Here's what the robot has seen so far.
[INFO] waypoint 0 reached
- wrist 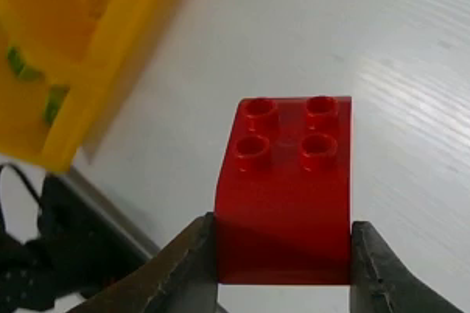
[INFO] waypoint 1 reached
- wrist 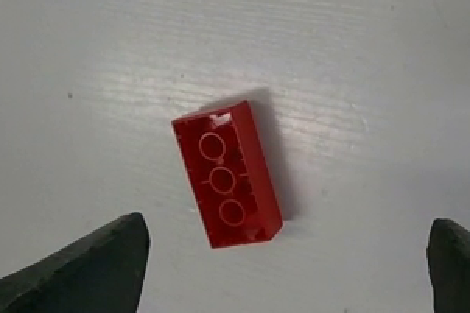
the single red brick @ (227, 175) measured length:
0.064 m
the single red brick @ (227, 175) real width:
0.037 m
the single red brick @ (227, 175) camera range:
0.280 m
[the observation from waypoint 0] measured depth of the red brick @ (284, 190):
0.142 m
